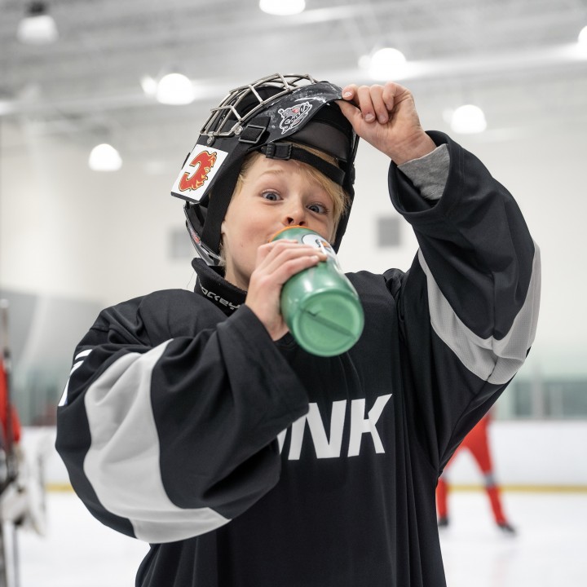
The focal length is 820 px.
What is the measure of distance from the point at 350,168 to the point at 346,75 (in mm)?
7621

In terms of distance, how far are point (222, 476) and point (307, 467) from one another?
20 centimetres

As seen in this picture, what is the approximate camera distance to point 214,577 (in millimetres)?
917

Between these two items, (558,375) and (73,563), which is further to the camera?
(558,375)

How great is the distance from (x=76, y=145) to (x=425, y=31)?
18.3 ft

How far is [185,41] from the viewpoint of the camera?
9430mm

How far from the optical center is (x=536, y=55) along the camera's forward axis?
791 cm

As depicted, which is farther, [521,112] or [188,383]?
[521,112]

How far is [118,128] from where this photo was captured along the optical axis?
12141 millimetres

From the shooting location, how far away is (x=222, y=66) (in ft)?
33.6

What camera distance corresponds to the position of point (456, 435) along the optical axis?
1.06 m

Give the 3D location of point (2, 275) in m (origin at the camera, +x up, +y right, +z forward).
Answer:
(0.24, -3.94, 11.12)

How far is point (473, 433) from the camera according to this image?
6.22 metres

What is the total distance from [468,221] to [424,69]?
25.2ft

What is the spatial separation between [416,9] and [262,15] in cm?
167

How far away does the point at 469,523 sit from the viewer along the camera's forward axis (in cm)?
659

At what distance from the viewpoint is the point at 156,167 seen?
12242 mm

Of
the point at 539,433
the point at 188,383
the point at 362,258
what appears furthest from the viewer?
the point at 362,258

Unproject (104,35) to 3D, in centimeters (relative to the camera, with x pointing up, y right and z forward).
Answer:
(295, -216, 938)

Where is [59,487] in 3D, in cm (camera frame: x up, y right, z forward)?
(-223, -269, 942)

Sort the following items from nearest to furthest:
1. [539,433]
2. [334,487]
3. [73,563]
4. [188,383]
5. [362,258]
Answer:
1. [188,383]
2. [334,487]
3. [73,563]
4. [539,433]
5. [362,258]

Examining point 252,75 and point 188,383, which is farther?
point 252,75

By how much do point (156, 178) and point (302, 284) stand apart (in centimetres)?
1167
